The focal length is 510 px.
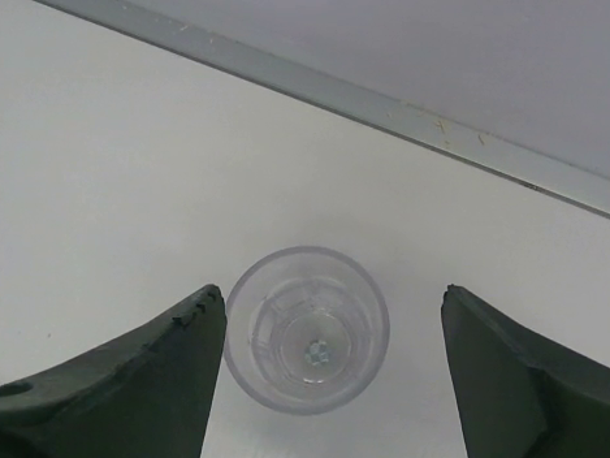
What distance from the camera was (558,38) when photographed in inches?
8.78

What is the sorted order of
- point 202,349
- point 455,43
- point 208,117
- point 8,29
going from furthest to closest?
point 8,29, point 208,117, point 455,43, point 202,349

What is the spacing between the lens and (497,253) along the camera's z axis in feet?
0.869

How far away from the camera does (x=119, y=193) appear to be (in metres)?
0.296

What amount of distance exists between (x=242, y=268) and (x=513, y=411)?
0.652ft

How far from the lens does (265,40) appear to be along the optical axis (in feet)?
1.075

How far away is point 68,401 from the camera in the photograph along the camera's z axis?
0.069 meters

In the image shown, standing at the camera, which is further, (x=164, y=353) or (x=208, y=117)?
(x=208, y=117)

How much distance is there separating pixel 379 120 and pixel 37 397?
27.2 cm

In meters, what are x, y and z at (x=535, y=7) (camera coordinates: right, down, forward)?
(0.100, -0.096, 0.214)

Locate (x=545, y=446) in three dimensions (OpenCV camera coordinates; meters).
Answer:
(0.037, 0.034, 0.075)

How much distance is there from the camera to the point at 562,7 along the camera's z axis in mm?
208

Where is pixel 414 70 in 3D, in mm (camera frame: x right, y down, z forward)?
(64, -92, 292)

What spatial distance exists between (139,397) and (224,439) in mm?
173

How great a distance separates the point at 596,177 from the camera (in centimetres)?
28.7

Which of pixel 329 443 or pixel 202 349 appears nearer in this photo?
pixel 202 349

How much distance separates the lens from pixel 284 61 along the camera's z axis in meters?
0.329

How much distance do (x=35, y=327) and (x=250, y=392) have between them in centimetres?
14.8

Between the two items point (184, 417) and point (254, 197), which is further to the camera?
point (254, 197)

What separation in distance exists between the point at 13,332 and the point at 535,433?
0.272 meters

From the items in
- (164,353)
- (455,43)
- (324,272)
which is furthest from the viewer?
(455,43)

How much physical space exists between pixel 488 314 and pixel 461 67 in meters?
0.195

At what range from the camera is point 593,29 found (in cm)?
21.0
